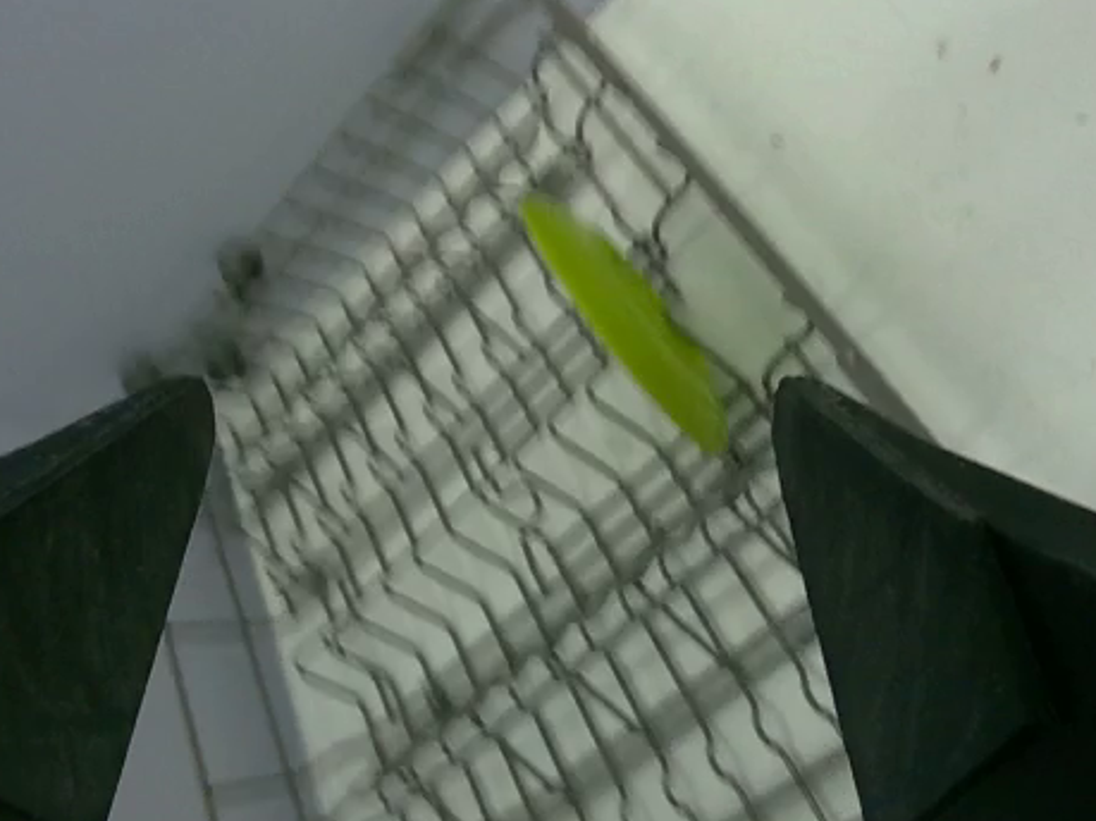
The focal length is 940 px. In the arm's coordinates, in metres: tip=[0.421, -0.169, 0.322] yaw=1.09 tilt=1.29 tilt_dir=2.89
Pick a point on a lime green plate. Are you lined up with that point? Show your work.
Lime green plate: at (610, 292)
Spot straight below the gripper: (993, 521)
Gap right in the picture ≈ -0.095 m
Gap up in the picture ≈ 0.085 m
Picture right, in the arm's axes = (cos(yaw), sin(yaw)) = (cos(1.09), sin(1.09)) = (0.462, 0.887)
Picture up, in the arm's axes = (-sin(yaw), cos(yaw)) = (-0.887, 0.462)
Move = gap right × picture right + gap up × picture up = -0.095 × (0.462, 0.887) + 0.085 × (-0.887, 0.462) = (-0.119, -0.045) m
New position = tip + move = (0.421, -0.169) + (-0.119, -0.045) = (0.302, -0.214) m
Distance to move = √((-0.119)² + (-0.045)²) = 0.127 m
Lined up (within 0.02 m)? 0.127 ≥ 0.02, so no
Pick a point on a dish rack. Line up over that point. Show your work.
Dish rack: at (543, 619)
Spot straight below the gripper: (993, 521)
Gap right in the picture ≈ -0.231 m
Gap up in the picture ≈ -0.038 m
Picture right, in the arm's axes = (cos(yaw), sin(yaw)) = (cos(1.09), sin(1.09)) = (0.462, 0.887)
Picture up, in the arm's axes = (-sin(yaw), cos(yaw)) = (-0.887, 0.462)
Move = gap right × picture right + gap up × picture up = -0.231 × (0.462, 0.887) + (-0.038) × (-0.887, 0.462) = (-0.073, -0.222) m
New position = tip + move = (0.421, -0.169) + (-0.073, -0.222) = (0.348, -0.391) m
Distance to move = √((-0.073)² + (-0.222)²) = 0.234 m
Lined up already (within 0.02 m)? 0.234 ≥ 0.02, so no
